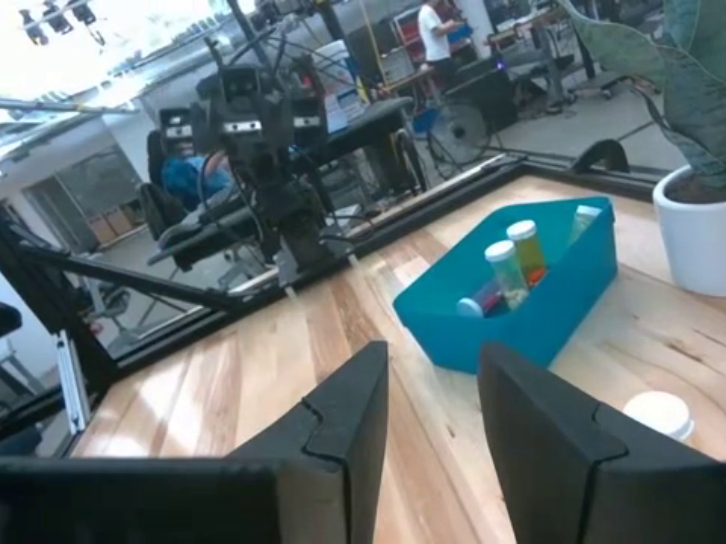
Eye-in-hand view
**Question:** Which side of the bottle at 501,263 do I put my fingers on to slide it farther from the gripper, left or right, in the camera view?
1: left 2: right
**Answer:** 1: left

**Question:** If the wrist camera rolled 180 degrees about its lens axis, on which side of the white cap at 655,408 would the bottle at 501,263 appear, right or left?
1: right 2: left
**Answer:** 1: right

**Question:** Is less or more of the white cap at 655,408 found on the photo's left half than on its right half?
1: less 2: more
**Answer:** 1: less

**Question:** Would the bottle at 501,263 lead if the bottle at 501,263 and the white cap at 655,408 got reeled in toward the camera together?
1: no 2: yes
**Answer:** 1: no

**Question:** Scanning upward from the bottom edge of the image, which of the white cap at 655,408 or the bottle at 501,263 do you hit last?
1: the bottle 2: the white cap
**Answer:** 1: the bottle

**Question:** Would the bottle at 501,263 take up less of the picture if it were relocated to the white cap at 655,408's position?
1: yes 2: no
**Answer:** 2: no

